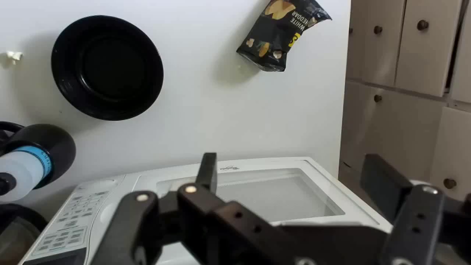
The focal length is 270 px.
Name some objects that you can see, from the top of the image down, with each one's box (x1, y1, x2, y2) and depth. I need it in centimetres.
- black snack bag: [237, 0, 332, 72], 50.9 cm
- white cabinet: [396, 0, 461, 97], 70.4 cm
- white cabinet: [361, 0, 405, 86], 84.8 cm
- white cabinet: [346, 0, 366, 79], 96.9 cm
- black bowl: [51, 15, 163, 120], 51.5 cm
- white cabinet: [341, 82, 445, 180], 82.2 cm
- white cabinet: [431, 107, 471, 200], 69.9 cm
- white plastic bottle: [0, 146, 51, 202], 37.7 cm
- white microwave: [19, 157, 392, 265], 57.7 cm

